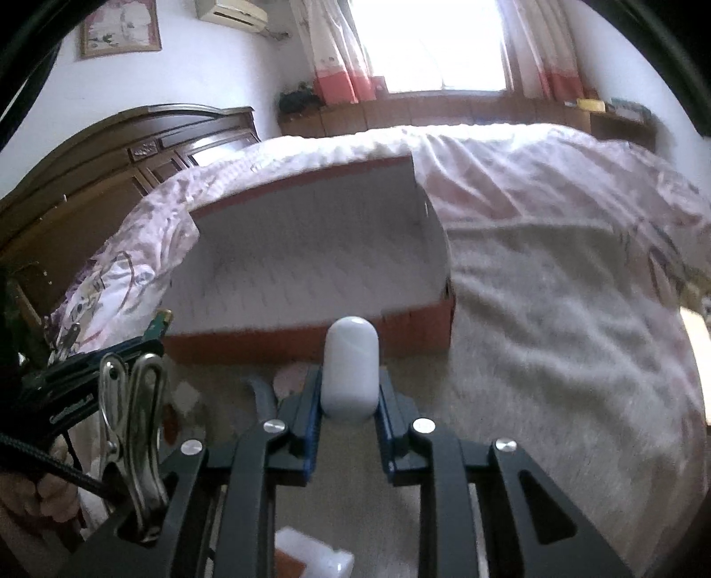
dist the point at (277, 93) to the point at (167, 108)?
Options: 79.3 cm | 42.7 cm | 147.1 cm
147.1 cm
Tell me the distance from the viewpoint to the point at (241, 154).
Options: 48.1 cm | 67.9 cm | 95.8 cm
95.8 cm
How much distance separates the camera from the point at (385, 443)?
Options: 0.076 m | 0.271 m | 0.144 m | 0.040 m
0.076 m
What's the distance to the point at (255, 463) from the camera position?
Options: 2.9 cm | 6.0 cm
6.0 cm
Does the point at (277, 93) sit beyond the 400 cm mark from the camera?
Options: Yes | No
No
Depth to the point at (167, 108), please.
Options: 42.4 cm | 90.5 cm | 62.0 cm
90.5 cm
